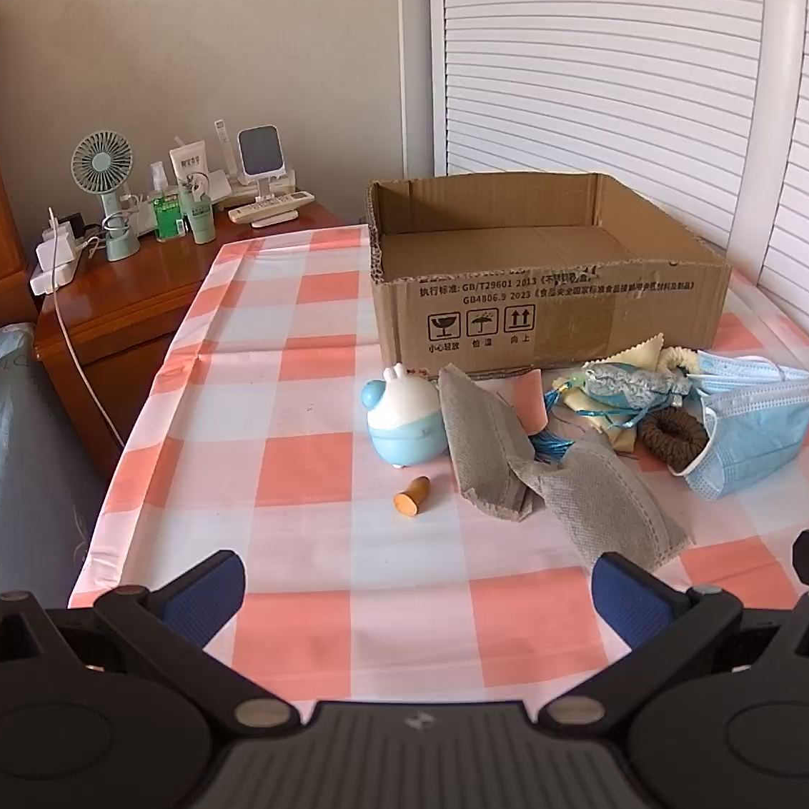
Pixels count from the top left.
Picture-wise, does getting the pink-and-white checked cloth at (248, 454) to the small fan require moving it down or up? up
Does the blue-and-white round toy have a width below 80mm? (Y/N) Y.
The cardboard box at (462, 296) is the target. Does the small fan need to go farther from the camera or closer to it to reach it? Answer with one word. closer
